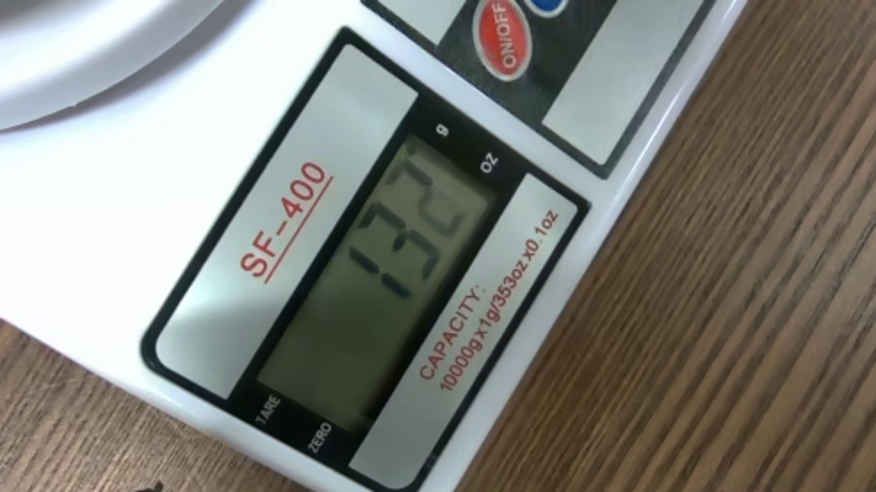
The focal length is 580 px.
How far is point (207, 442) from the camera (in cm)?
12.1
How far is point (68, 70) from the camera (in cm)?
8.4
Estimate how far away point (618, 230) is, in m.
0.129
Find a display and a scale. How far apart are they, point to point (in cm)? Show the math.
Display: pixel (337, 357), depth ≈ 10.4 cm
Scale: pixel (291, 234), depth ≈ 10.1 cm
Gap across the image ≈ 2.3 cm
Depth gap = 10.4 - 10.1 = 0.3 cm
Total distance = sqrt(gap across the image^2 + depth gap^2) = sqrt(2.3^2 + 0.3^2) = 2.3 cm
